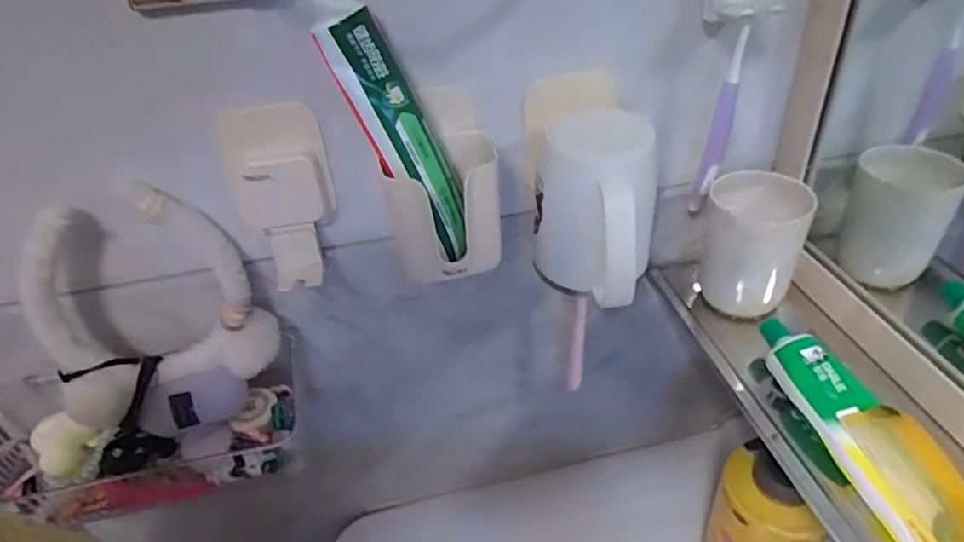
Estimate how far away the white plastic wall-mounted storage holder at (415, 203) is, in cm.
43.8
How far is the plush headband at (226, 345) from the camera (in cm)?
44.4
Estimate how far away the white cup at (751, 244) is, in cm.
49.9
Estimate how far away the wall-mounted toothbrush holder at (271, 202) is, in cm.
43.1
